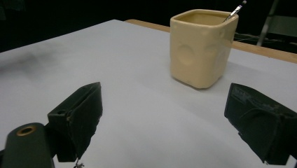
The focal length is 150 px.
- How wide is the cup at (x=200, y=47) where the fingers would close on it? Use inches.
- about 3.7 in
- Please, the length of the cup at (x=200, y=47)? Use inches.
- about 5.3 in
